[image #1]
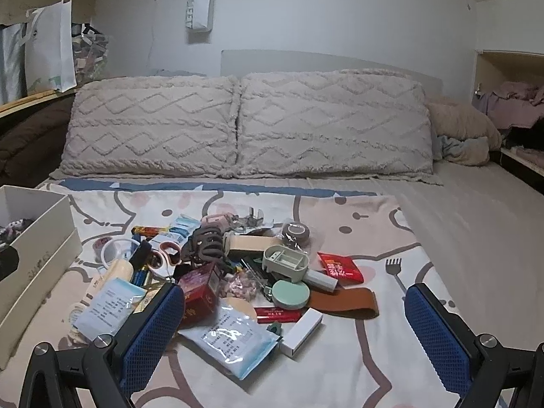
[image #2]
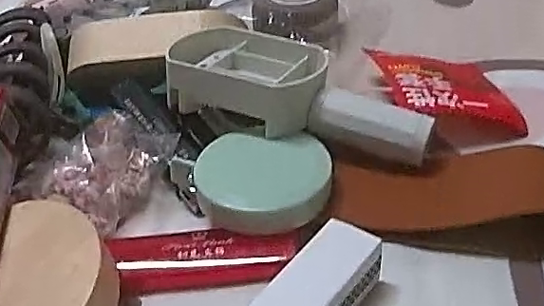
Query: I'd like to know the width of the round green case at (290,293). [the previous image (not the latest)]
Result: about 49 millimetres
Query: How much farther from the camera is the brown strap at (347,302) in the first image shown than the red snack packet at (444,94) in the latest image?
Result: 89 millimetres
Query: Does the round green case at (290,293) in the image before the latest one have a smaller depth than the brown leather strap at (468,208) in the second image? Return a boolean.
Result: false
